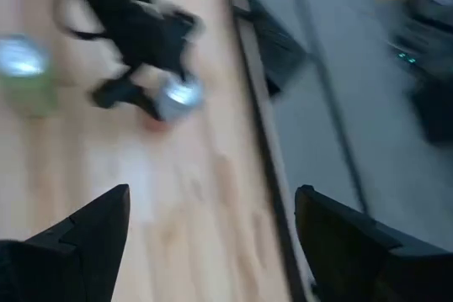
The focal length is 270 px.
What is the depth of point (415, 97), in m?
2.136
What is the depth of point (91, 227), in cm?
6.5
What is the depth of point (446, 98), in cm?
196.7
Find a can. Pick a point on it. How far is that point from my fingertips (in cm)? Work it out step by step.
Where the fingertips would meet: pixel (214, 198), depth ~ 10.9 cm
Can: pixel (18, 58), depth ~ 30.1 cm
Ahead = object depth - fingertip depth = 30.1 - 10.9 = 19.2 cm
Right of the fingertips ~ -20.2 cm
Down from the fingertips ~ -12.4 cm
Total distance = sqrt(ahead**2 + right**2 + down**2) = sqrt(19.2**2 + (-20.2)**2 + (-12.4)**2) = 30.5 cm
